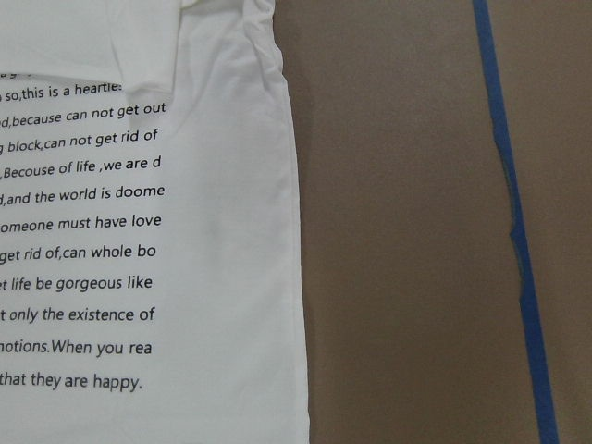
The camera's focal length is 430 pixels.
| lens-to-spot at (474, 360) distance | 258 millimeters. |
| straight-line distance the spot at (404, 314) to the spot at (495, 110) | 151 millimeters. |
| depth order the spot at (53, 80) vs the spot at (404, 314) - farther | The spot at (53, 80). |
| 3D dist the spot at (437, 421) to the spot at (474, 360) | 42 millimeters. |
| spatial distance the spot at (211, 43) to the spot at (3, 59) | 189 millimeters. |
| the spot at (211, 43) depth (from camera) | 334 millimeters. |
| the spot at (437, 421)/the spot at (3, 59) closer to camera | The spot at (437, 421). |
